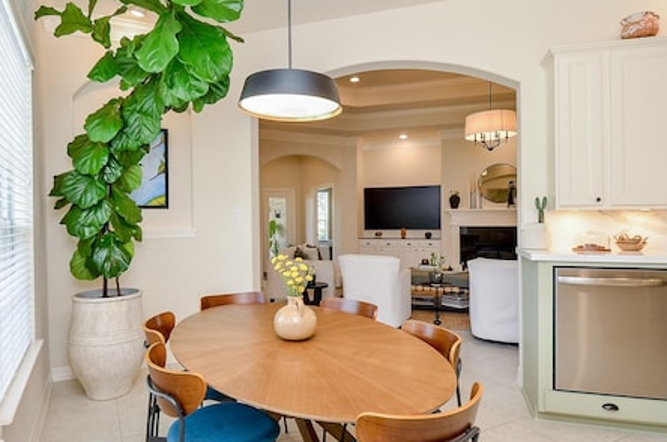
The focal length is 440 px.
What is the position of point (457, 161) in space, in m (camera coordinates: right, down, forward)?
(2.19, -1.05, 8.11)

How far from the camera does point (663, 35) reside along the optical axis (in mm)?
3157

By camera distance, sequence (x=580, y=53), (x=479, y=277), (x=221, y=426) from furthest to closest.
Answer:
(x=479, y=277), (x=580, y=53), (x=221, y=426)

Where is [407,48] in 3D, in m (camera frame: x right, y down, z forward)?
(0.59, -1.39, 3.69)

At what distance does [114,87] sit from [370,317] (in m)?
2.91

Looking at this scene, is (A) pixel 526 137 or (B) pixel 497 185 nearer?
(A) pixel 526 137

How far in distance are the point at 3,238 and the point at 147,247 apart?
1742 millimetres

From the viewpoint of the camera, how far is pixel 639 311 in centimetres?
276

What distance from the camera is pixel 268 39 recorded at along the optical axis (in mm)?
3909

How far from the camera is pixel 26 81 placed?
2.67 metres

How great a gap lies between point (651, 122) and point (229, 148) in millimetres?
3114

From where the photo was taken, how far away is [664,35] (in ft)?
10.3

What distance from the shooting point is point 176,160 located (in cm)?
396

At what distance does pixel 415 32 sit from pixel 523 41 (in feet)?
2.66

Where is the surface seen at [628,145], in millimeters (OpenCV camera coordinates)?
(1905, -486, 3030)

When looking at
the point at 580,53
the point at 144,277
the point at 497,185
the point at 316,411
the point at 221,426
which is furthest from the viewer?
the point at 497,185

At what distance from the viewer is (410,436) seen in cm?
122

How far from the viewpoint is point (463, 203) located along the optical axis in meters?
8.07

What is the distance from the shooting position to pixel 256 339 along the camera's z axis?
2.04 meters

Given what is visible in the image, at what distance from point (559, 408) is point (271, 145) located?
250 inches

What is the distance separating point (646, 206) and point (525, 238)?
2.42 ft

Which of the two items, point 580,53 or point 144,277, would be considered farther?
point 144,277

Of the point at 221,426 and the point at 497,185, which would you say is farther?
the point at 497,185
